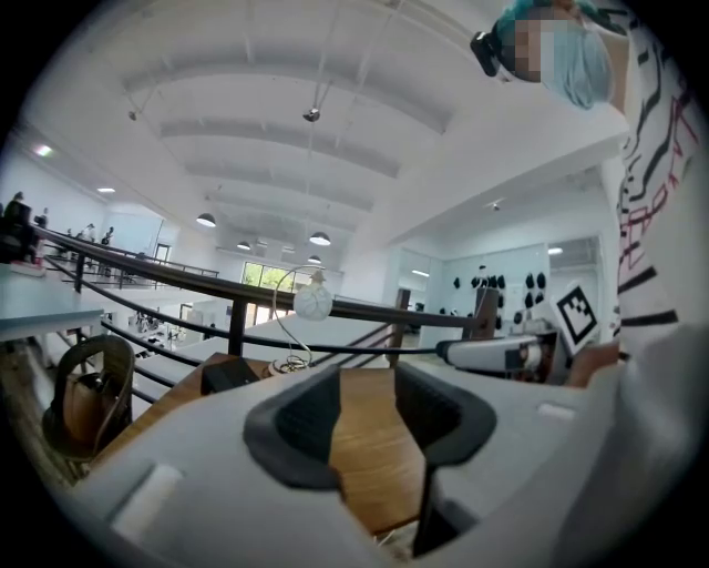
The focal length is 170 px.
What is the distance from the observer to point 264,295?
0.675 meters

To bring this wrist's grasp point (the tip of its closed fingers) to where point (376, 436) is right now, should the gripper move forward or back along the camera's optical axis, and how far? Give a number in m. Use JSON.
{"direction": "forward", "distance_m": 0.218}

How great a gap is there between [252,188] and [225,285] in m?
4.975

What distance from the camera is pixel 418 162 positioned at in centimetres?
263.9

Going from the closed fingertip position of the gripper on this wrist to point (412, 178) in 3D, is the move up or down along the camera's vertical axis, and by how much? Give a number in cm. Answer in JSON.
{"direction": "up", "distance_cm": 200.9}

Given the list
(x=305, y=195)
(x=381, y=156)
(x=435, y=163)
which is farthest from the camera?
(x=305, y=195)

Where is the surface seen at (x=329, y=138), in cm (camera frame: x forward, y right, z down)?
(260.0, -58.7, -277.1)

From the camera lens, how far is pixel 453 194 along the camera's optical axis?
1.765 meters

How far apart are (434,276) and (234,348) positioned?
181.99 inches

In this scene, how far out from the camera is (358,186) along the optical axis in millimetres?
3984

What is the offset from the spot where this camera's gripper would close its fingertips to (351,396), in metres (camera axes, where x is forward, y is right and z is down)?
(0.398, -0.037, 0.335)

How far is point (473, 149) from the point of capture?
143.2 cm

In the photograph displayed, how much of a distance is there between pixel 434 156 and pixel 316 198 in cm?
333.8

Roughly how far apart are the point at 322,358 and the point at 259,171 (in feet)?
15.450

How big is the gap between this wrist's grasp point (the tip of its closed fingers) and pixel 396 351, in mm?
904

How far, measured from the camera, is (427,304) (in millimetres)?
4322

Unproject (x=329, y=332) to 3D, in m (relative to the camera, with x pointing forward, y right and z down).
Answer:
(2.298, -0.433, 0.701)

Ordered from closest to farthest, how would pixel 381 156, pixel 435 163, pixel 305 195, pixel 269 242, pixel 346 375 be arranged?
pixel 346 375, pixel 435 163, pixel 381 156, pixel 305 195, pixel 269 242

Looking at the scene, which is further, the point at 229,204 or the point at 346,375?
the point at 229,204

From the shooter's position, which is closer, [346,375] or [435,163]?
[346,375]

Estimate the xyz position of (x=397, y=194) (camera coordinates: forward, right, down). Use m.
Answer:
(3.277, 0.782, -1.869)

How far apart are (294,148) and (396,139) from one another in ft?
6.808

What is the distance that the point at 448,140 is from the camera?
1.859m

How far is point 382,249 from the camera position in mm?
4019

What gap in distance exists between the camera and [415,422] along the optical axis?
0.068 m

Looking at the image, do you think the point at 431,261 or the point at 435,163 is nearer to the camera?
the point at 435,163

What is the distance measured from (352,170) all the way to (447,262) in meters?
3.407
